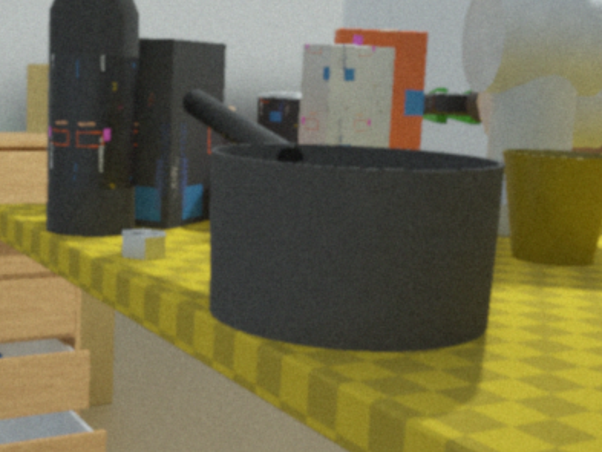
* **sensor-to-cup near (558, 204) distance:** 0.770 meters
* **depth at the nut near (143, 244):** 0.718 meters
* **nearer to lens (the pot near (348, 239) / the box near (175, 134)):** the pot
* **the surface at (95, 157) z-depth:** 0.794 meters
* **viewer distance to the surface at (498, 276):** 0.730 meters
